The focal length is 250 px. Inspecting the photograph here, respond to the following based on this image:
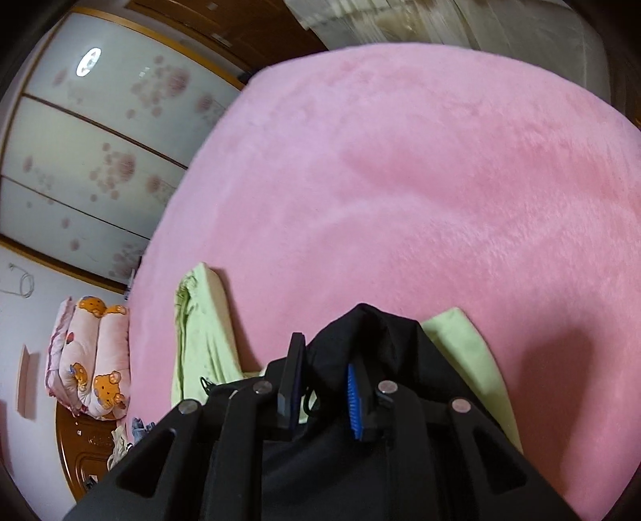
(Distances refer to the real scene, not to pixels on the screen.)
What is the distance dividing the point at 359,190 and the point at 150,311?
0.822 m

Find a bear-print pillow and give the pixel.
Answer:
[100,361]

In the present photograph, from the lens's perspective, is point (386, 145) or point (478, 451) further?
point (386, 145)

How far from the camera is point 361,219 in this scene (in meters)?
0.191

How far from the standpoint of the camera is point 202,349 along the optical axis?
0.264m

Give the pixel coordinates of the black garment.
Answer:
(361,333)

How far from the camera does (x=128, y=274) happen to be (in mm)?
1818

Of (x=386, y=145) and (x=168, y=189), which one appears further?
(x=168, y=189)

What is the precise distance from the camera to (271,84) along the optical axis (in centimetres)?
55.1

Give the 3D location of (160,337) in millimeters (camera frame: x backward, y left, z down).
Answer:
(-514, 402, 155)

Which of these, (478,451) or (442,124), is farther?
(442,124)

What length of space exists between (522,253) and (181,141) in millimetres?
1909

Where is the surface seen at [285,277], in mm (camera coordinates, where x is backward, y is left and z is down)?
(-233, 33, 1)

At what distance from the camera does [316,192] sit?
24.0 cm

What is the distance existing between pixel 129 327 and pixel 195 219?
102.4 cm

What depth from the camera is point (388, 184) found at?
0.600 ft

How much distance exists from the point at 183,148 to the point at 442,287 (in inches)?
74.17

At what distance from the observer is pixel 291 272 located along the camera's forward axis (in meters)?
0.230

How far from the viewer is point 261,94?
56.9 centimetres
